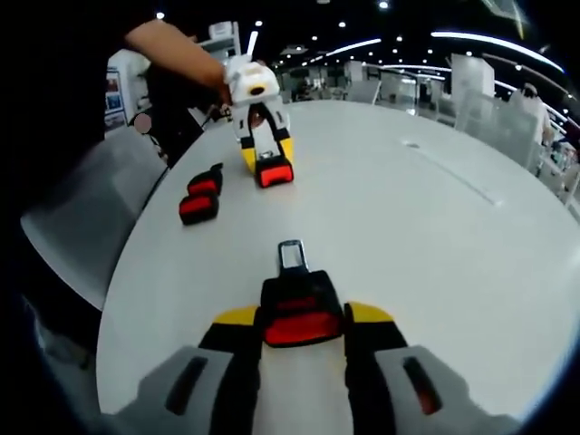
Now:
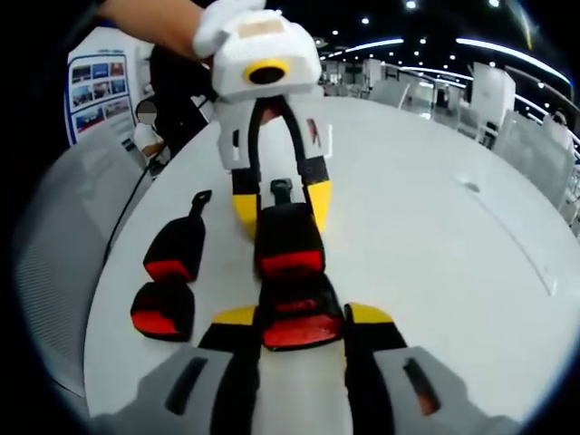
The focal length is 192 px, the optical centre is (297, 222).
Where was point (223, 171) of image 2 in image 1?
[228, 155]
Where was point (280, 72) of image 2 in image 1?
[262, 89]
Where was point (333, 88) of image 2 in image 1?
[316, 92]
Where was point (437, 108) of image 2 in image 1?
[420, 103]
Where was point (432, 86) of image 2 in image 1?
[415, 82]
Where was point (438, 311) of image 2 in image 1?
[363, 194]
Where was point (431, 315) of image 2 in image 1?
[358, 196]
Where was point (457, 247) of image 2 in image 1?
[384, 172]
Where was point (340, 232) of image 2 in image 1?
[303, 169]
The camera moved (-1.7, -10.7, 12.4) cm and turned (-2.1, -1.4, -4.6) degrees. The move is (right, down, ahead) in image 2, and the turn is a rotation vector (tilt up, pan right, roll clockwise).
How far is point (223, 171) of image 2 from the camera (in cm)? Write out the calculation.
Match in image 1: (228, 155)
Lens distortion: too large to triangulate
Estimated depth ~ 31.2 cm
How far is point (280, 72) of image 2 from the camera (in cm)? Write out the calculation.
Match in image 1: (262, 89)
Lens distortion: too large to triangulate
Estimated depth ~ 8.2 cm
